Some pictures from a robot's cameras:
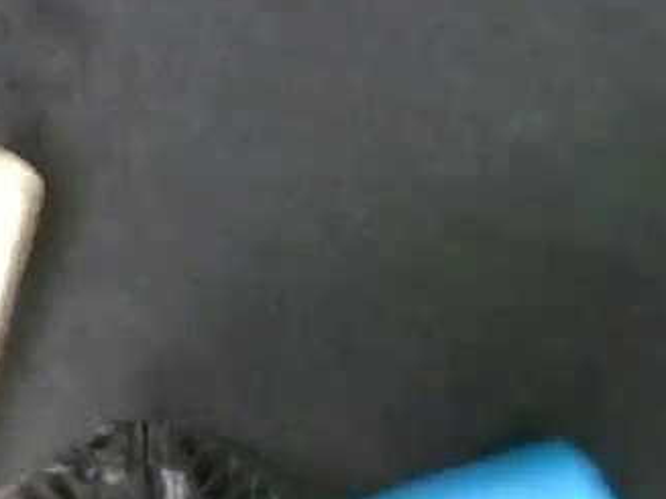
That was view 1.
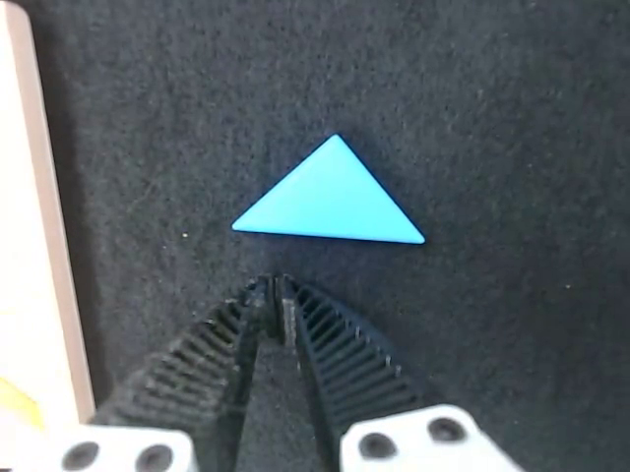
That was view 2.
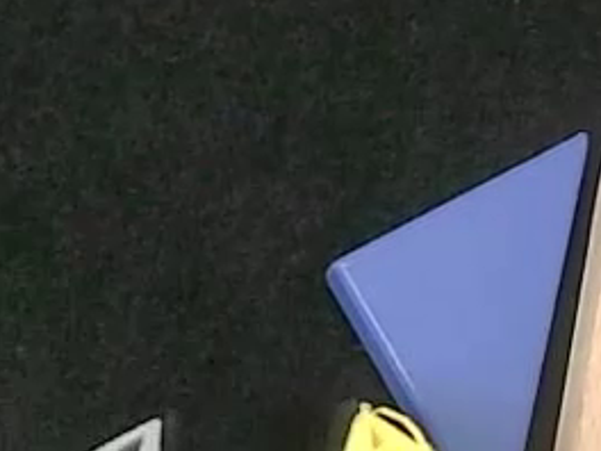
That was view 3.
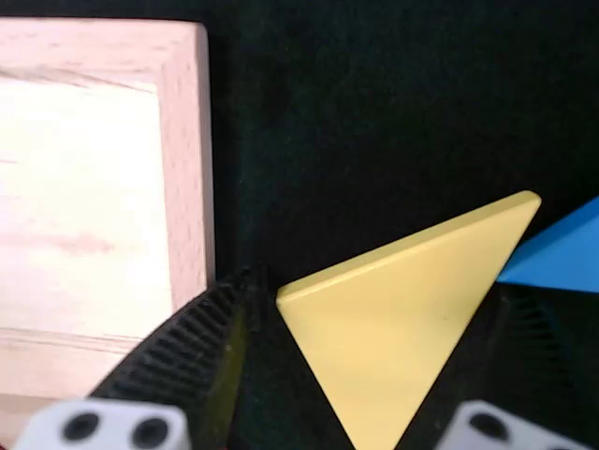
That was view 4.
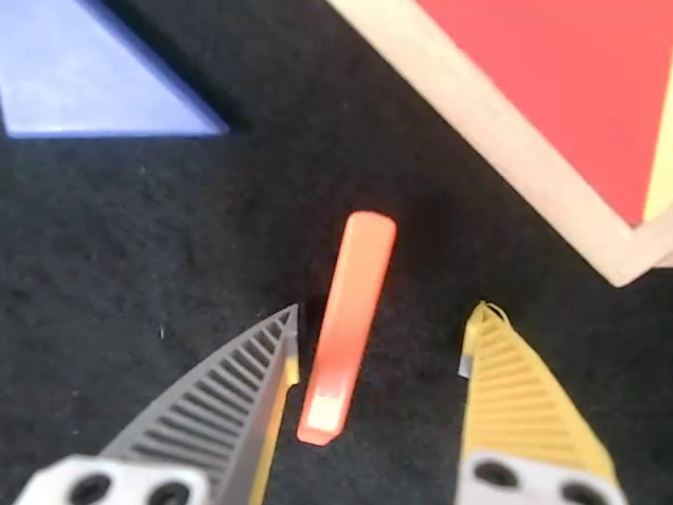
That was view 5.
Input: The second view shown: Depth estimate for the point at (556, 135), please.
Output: 11.2 centimetres
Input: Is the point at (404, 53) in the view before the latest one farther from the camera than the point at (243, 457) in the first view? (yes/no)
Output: No
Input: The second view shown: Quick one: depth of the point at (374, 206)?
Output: 10.8 centimetres
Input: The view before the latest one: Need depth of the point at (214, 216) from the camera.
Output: 11.2 centimetres
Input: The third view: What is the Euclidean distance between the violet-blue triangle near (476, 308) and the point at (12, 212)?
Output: 7.2 centimetres
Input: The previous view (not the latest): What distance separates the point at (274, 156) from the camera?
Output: 10.5 centimetres
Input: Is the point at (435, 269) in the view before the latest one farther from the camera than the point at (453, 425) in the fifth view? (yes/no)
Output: No
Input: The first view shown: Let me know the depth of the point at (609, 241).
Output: 11.9 centimetres
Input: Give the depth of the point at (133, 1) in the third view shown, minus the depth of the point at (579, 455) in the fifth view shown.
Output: 9.1 centimetres
